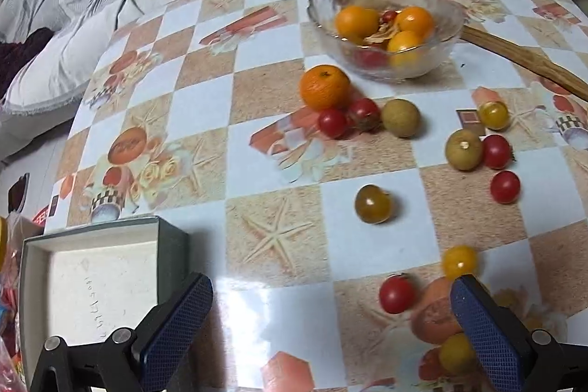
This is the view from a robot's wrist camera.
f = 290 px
### Thinking about their actual sizes, which is smaller, the small orange located at (325, 85) or the red tomato located at (397, 291)?
the red tomato

### Picture-wise, does getting the tangerine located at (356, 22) to the red tomato located at (397, 291) require moving it down or up?
down

### Against the red tomato located at (397, 291), is the tangerine nearer to or farther from the camera? Reply closer or farther.
farther

### What is the camera-frame offset (left/right, up/down, forward/back) of the tangerine located at (356, 22) relative to the small orange located at (325, 85)?
right by 25 mm, then up by 70 mm, then forward by 25 mm

### Horizontal centring check: should the red tomato located at (397, 291) move left or right, with the camera held still?
left

